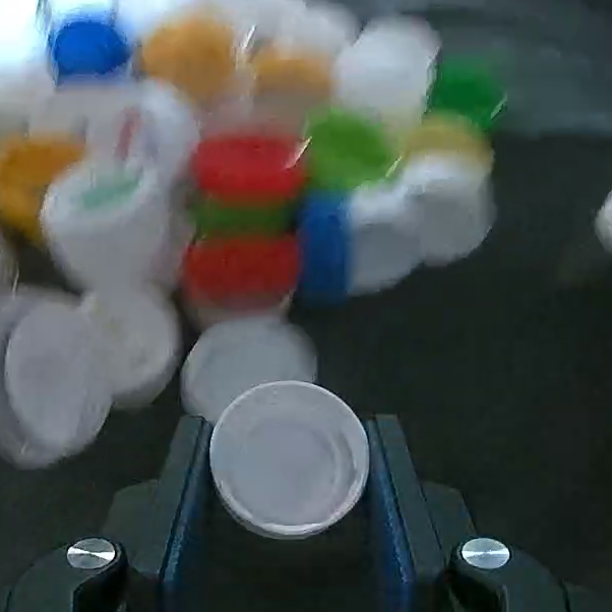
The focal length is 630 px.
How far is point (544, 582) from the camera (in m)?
0.071
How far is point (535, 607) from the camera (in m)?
0.066
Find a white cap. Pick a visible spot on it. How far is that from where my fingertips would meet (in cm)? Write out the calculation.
Where the fingertips would meet: at (280, 442), depth ≈ 13.1 cm
White cap: at (288, 472), depth ≈ 11.2 cm
Ahead = object depth - fingertip depth = 11.2 - 13.1 = -1.9 cm
Right of the fingertips ≈ 0.1 cm
Down from the fingertips ≈ 0.1 cm
Total distance = √(ahead² + right² + down²) = √((-1.9)² + 0.1² + 0.1²) = 1.9 cm
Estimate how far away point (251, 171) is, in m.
0.150
